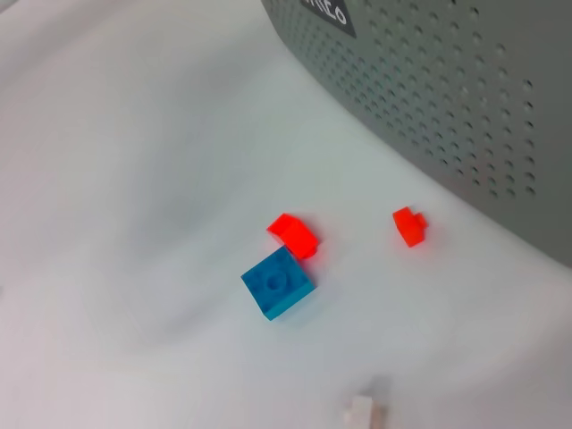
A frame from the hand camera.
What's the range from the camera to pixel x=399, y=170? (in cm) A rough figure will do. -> 33
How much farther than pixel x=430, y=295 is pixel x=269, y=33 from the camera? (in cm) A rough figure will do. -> 16
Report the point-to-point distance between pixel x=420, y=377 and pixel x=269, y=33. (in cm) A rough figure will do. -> 30
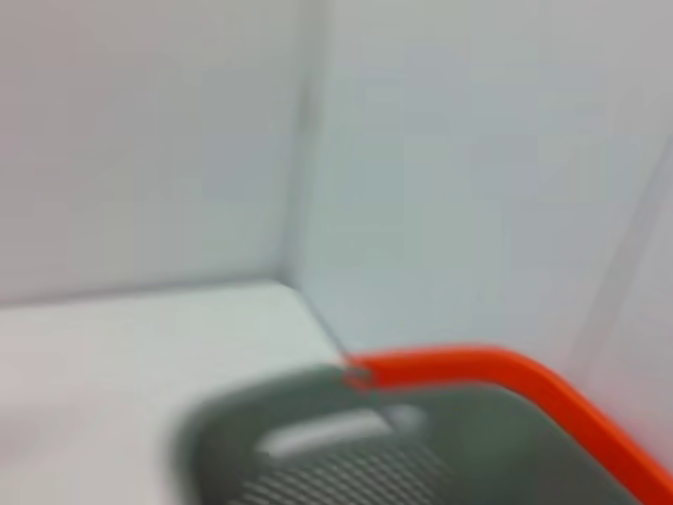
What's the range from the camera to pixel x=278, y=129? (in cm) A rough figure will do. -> 67
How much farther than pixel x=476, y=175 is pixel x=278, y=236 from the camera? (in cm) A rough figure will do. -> 22
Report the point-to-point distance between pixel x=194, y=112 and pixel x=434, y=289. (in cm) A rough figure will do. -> 29
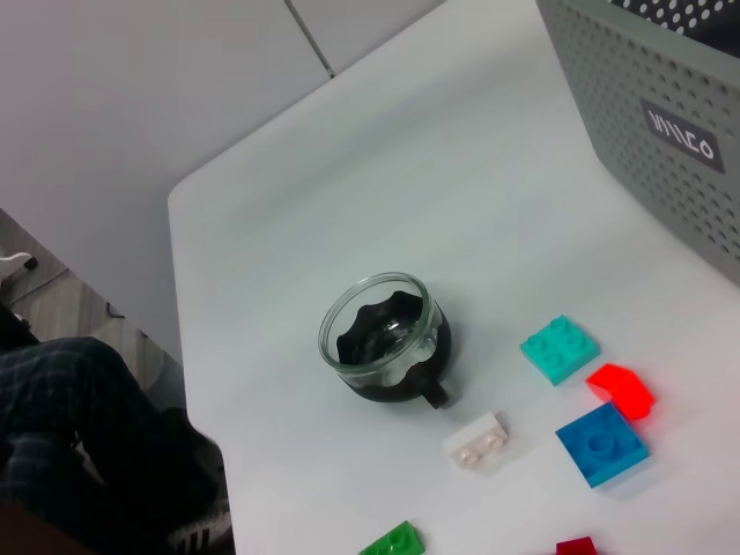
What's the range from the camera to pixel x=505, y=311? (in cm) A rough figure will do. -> 44
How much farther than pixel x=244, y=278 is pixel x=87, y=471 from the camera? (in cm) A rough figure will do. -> 69
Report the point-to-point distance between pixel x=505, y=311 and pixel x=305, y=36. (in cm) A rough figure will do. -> 46
